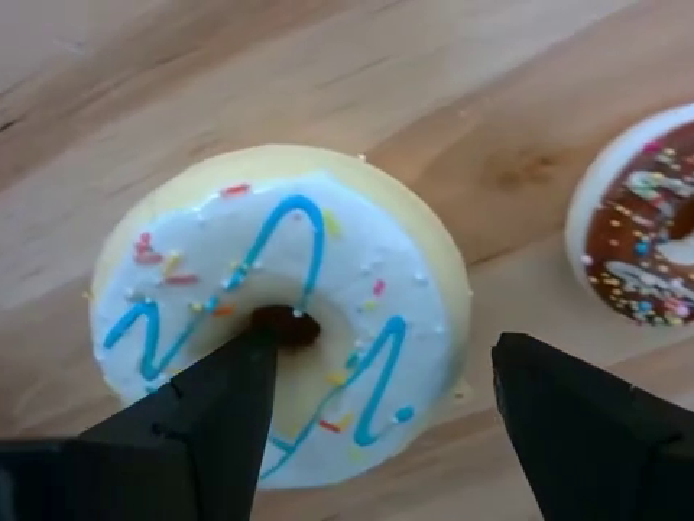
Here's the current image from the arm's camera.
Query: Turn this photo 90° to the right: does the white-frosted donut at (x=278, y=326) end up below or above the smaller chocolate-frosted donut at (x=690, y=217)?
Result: above
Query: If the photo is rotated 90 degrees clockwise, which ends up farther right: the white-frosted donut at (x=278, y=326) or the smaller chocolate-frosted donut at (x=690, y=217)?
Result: the smaller chocolate-frosted donut
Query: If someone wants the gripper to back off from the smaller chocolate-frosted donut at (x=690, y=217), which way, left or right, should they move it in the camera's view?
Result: left
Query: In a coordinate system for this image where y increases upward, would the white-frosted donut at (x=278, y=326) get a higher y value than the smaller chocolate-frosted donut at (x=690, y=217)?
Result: no
